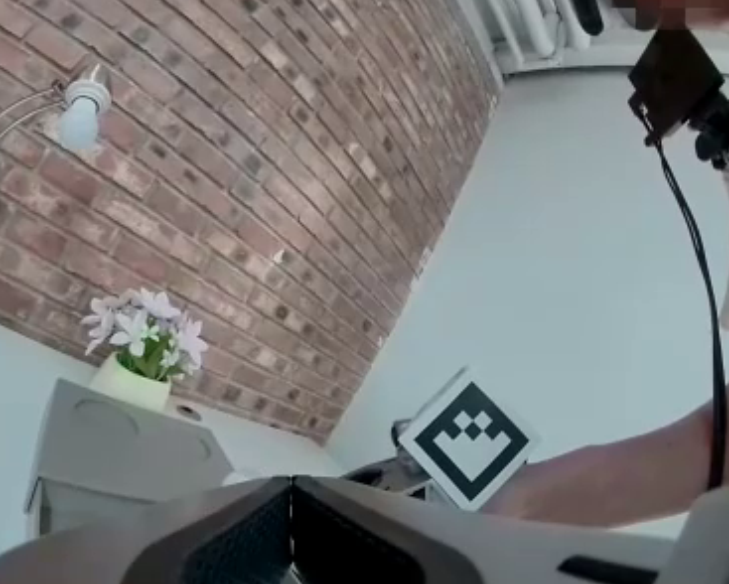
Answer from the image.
Estimate depth: the surface at (445,471). Relative to the camera, the surface at (445,471) sits at a depth of 15.9 centimeters.
So how much further back is the surface at (515,126) than the surface at (453,338), then? Along the optical axis, the surface at (515,126) is offset behind the surface at (453,338) by 32.0 centimeters.
Please report the distance between the lens and the surface at (406,296). Relative to the camera, the surface at (406,296) sits at a depth of 109.9 centimeters.
